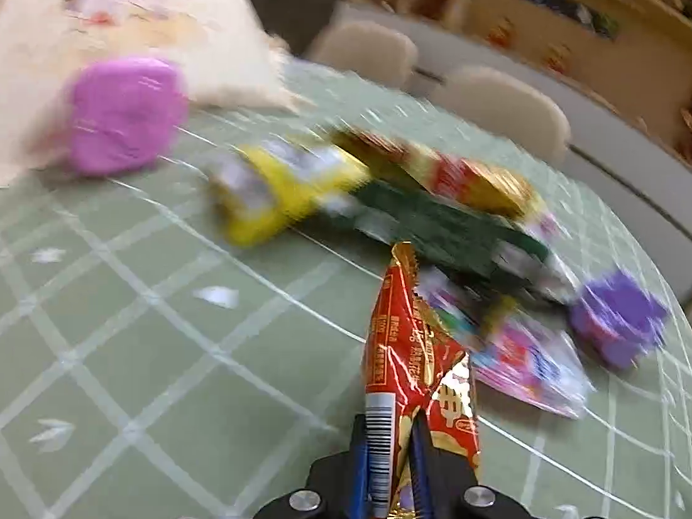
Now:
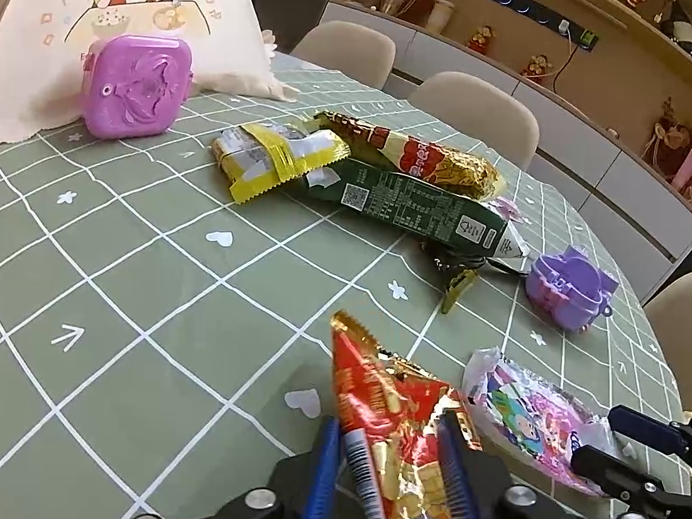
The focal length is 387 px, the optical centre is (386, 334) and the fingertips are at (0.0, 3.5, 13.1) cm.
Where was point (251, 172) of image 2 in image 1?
[253, 207]
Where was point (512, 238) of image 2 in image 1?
[555, 265]
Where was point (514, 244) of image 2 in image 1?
[558, 271]
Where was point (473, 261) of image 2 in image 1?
[510, 291]
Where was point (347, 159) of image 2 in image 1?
[367, 182]
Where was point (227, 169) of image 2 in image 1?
[227, 204]
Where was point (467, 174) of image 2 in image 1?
[502, 194]
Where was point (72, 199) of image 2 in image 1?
[58, 256]
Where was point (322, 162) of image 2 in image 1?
[336, 189]
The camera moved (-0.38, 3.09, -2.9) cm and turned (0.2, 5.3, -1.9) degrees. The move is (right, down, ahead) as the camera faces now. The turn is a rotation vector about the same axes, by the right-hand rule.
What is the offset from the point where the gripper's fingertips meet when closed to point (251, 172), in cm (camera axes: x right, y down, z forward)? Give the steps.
Same point in image 1: (253, 207)
Lens distortion: too large to triangulate
Depth by eye ≈ 20.7 cm
Right of the camera ≈ -8.0 cm
Down from the camera ≈ -9.7 cm
Offset = (right, down, depth) - fingertips = (-8.0, -9.7, 20.7) - (0.0, 3.5, 13.1) = (-8.0, -13.2, 7.6) cm
If I closed now, would that point be between the fingertips? no
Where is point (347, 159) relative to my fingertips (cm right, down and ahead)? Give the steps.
Same point in image 1: (367, 182)
Lens distortion: too large to triangulate
Depth by eye ≈ 23.6 cm
Right of the camera ≈ -2.6 cm
Down from the camera ≈ -11.5 cm
Offset = (right, down, depth) - fingertips = (-2.6, -11.5, 23.6) - (0.0, 3.5, 13.1) = (-2.6, -15.0, 10.5) cm
If I closed now, would that point be between the fingertips? no
